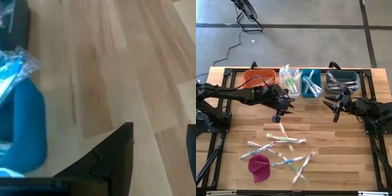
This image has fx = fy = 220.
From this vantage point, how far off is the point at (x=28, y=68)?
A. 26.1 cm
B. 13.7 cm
A
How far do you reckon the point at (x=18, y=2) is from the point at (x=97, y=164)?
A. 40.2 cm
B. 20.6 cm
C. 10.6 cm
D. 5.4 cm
A
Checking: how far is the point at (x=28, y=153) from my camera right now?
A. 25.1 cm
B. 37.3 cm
A
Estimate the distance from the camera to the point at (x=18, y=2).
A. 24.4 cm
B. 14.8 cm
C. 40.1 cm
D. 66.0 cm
C
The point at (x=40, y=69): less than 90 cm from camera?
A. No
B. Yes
B
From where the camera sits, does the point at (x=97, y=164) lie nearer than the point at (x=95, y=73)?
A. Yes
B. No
A
